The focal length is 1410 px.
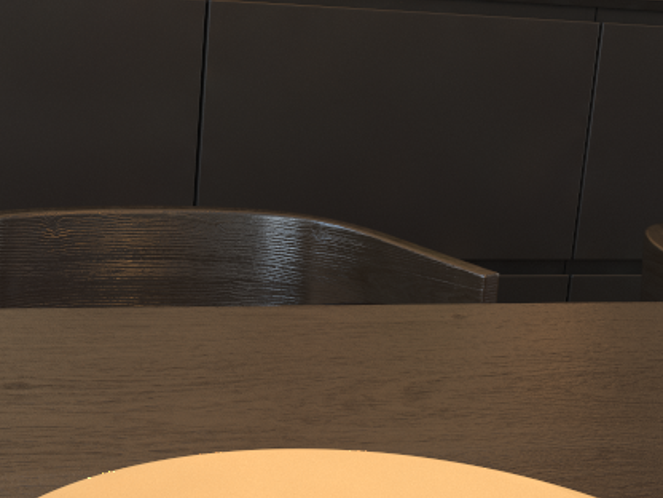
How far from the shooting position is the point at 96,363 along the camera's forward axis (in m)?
0.89

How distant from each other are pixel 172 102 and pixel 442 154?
1.41 feet

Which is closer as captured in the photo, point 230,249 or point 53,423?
point 53,423

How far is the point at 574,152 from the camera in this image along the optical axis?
2230mm

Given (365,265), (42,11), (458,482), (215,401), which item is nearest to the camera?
(458,482)

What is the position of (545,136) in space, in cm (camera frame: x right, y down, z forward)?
(33, -18, 221)

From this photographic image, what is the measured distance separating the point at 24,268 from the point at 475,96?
986mm

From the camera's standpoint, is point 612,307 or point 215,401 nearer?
point 215,401

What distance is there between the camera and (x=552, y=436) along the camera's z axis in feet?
2.72

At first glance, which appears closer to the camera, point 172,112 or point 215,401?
point 215,401

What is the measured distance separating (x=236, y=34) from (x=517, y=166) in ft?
1.64

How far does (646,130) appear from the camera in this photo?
2263mm

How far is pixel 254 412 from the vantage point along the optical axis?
826 millimetres

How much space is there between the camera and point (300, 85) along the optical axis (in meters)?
2.06

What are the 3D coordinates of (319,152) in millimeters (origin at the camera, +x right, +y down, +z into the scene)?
(-18, -143, 2091)

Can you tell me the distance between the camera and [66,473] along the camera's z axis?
71 cm

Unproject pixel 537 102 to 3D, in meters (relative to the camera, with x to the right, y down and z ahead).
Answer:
(0.32, -0.23, 2.19)

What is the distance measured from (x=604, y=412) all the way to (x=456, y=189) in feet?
4.30

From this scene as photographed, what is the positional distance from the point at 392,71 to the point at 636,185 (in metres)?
0.47

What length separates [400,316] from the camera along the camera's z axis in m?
1.06

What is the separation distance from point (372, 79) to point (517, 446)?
1332 millimetres

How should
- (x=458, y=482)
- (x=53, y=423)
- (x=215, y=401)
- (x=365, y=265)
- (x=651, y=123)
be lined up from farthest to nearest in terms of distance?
(x=651, y=123) > (x=365, y=265) > (x=215, y=401) > (x=53, y=423) > (x=458, y=482)

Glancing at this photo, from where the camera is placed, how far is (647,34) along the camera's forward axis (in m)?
2.22
